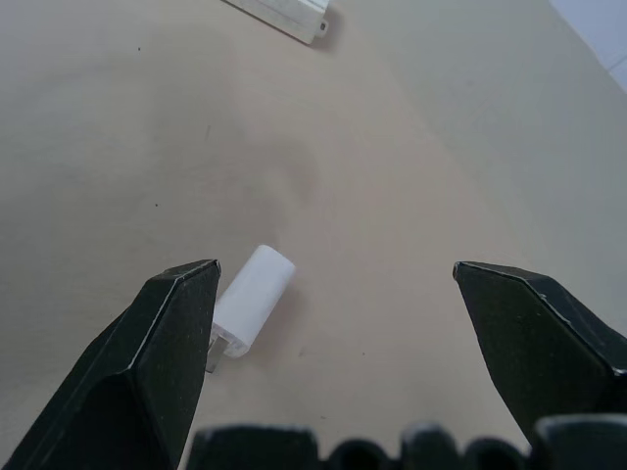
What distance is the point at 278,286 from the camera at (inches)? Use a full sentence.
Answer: Looking through the camera, the point at 278,286 is about 7.5 in away.
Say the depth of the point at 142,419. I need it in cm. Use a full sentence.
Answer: The estimated depth of the point at 142,419 from the camera is 6.1 cm.
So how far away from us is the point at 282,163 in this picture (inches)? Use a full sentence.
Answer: Seen from the camera, the point at 282,163 lies at a depth of 10.0 in.
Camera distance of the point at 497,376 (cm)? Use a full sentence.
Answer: Along the camera's viewing axis, the point at 497,376 is 8.3 cm out.
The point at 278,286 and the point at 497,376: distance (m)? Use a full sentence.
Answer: The 3D distance between the point at 278,286 and the point at 497,376 comes to 0.121 m.
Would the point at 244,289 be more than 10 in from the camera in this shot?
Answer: no
